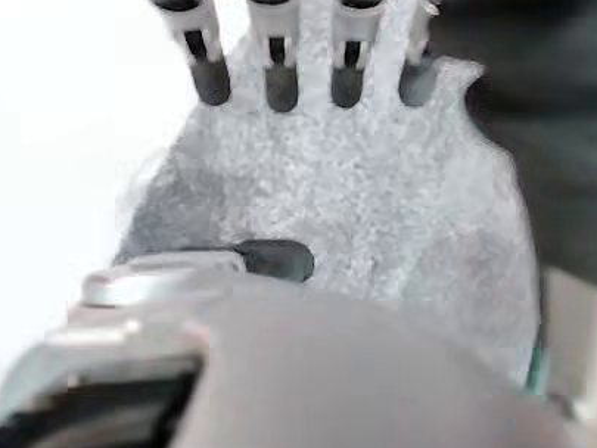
The spot at (68, 124) has a depth from the camera of 68 cm.
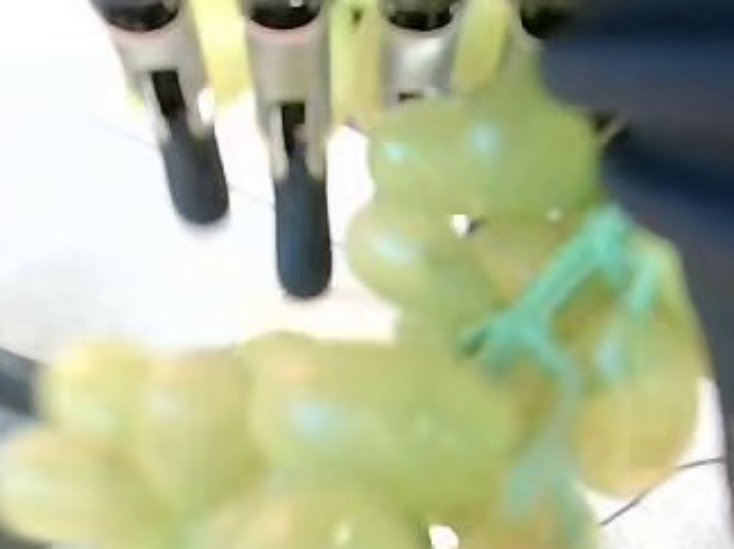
The spot at (403, 73) has a depth from the camera of 19 cm.
